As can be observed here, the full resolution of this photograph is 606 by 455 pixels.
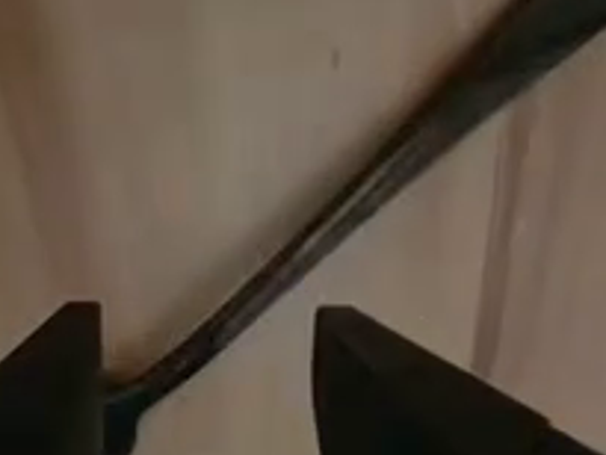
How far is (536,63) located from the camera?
0.493 ft

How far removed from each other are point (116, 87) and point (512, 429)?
80 mm

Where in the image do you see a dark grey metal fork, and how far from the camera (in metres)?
(465, 96), 0.150 metres

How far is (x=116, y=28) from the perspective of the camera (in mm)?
132

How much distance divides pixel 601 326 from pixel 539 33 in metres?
0.063

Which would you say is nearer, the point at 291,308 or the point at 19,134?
the point at 19,134

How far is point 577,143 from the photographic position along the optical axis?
0.163 metres

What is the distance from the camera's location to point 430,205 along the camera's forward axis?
16.2 centimetres

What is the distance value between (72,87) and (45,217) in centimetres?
2.2

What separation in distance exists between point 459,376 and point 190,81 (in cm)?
6.6

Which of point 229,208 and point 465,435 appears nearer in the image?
point 465,435

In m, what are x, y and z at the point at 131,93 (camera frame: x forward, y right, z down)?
(0.138, -0.025, -0.020)

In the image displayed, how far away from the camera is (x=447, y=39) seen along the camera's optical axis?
14.7cm

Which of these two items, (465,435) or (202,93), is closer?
(465,435)

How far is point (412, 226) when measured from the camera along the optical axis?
163mm

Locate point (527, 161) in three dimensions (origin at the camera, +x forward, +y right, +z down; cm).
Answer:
(16.2, 3.5, -1.1)

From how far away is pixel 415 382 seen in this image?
0.089m

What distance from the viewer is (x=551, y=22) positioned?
0.147 meters
